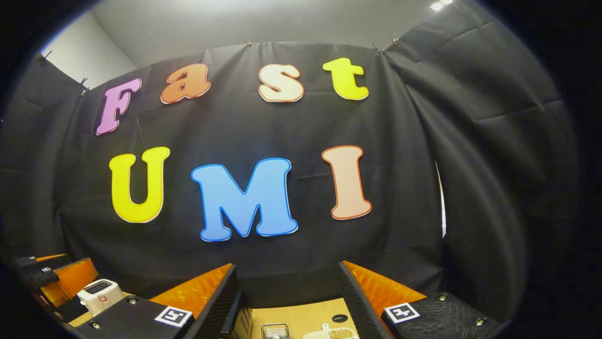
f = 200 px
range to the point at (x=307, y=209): 68.2 cm.
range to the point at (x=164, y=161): 59.9 cm.
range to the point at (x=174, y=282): 52.4 cm.
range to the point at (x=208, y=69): 70.6 cm.
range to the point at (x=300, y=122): 73.6 cm.
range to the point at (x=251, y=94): 72.2 cm.
